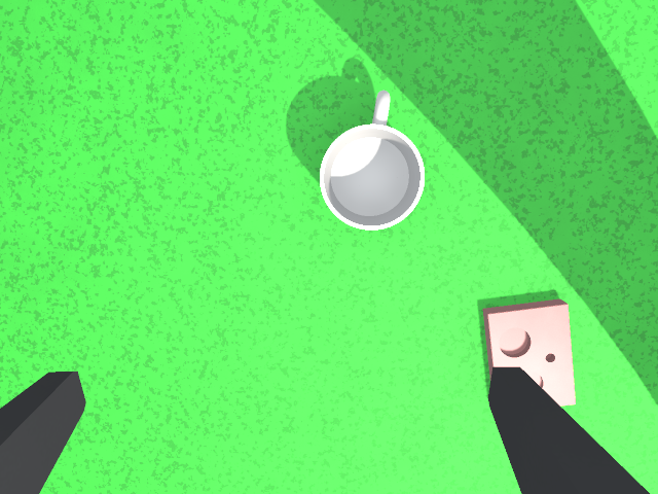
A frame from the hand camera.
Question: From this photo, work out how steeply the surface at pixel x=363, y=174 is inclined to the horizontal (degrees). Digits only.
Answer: 0

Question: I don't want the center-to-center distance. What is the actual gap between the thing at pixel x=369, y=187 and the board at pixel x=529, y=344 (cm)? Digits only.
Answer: 11.7

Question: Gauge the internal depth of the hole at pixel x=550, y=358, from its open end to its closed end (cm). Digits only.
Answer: 0.8

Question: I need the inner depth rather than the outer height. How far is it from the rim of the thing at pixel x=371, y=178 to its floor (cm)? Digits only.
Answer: 5.7

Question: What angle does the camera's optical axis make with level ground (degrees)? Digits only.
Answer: 80

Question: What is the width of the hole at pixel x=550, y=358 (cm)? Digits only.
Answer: 0.8

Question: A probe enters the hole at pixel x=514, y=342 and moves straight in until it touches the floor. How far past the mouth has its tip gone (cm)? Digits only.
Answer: 0.7

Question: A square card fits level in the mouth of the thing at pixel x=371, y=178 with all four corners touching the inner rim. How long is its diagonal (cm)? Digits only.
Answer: 7.0

